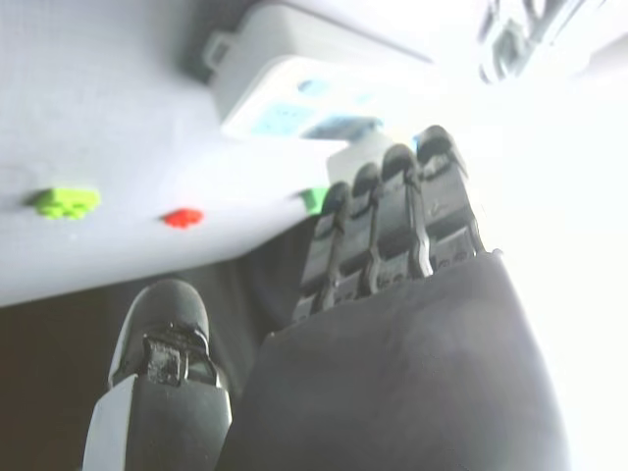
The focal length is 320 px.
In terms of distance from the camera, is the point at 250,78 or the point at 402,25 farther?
the point at 402,25

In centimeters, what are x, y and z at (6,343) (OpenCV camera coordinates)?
(-47.7, 14.6, 45.1)

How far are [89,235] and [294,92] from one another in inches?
11.65

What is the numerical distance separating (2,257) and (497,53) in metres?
0.469

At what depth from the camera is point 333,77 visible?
6.00 inches

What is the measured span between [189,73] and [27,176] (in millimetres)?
133

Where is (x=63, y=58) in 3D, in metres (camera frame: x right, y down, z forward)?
(-0.113, -0.078, 0.130)

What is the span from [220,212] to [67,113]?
0.247m

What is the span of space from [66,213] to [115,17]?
0.180m

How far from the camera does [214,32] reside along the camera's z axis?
0.145 metres

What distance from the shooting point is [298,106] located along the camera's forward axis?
0.166 meters

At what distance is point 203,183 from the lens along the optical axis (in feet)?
0.990

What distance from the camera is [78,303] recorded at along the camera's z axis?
0.518m

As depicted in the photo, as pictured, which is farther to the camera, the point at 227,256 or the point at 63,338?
the point at 227,256

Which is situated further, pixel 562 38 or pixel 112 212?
pixel 112 212

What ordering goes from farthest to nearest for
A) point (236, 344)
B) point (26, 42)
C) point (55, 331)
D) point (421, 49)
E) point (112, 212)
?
1. point (236, 344)
2. point (55, 331)
3. point (112, 212)
4. point (421, 49)
5. point (26, 42)

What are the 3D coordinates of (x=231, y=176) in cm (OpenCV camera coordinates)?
(-9.8, -6.6, 30.9)

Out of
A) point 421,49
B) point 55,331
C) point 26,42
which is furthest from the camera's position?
point 55,331

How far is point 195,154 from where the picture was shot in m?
0.247

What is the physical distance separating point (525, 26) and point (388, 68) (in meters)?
0.097

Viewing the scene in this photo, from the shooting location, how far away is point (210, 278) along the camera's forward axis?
690 mm

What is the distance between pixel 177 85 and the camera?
17.0 centimetres

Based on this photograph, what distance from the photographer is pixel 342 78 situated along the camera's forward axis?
0.512ft
